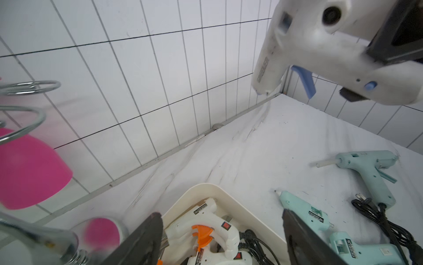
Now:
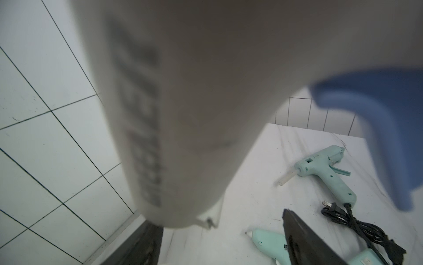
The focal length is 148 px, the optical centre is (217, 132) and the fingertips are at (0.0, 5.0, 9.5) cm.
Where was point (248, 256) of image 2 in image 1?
[272, 208]
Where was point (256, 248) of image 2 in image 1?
[281, 206]
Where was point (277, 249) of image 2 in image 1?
[301, 211]
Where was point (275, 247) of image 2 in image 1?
[301, 209]
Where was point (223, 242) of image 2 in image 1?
[253, 190]
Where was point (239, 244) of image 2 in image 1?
[266, 197]
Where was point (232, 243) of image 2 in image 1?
[260, 194]
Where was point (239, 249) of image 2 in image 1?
[266, 200]
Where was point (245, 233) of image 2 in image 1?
[274, 191]
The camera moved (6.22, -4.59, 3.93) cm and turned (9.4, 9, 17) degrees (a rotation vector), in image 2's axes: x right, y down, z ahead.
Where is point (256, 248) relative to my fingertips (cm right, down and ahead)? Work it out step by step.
In image 1: (281, 206)
Lens distortion: small
With the camera's turn undone = (281, 206) rotated by (-9.4, -9, -17) degrees = (282, 213)
Disparity in y = 213 - 248 = -35 px
Pixels from centre = 213 - 132 = 81 px
Depth = (focal length * move down - pixels from centre * move ahead) / disparity = (148 * (-4.59) - 81 * 3.93) / (-35) = (-679.32 - 318.33) / (-35) = -997.65 / (-35) = 28.5 cm
Right of the camera ~ 7.6 cm
Down from the camera ~ 20.9 cm
Offset = (right, down, depth) - fingertips = (7.6, 20.9, 28.5) - (0.0, 5.0, 9.5) = (7.6, 15.9, 19.0) cm
If I closed now, would that point be between the fingertips? no
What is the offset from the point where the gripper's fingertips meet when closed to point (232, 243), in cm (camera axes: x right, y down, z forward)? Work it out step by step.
In image 1: (260, 194)
Lens distortion: small, but non-square pixels can throw off triangulation
Estimated depth ~ 30.5 cm
Right of the camera ~ 3.1 cm
Down from the camera ~ 21.2 cm
Offset = (right, down, depth) - fingertips = (3.1, 21.2, 30.5) - (0.0, 5.0, 9.5) = (3.1, 16.2, 21.0) cm
If I closed now, would that point be between the fingertips? no
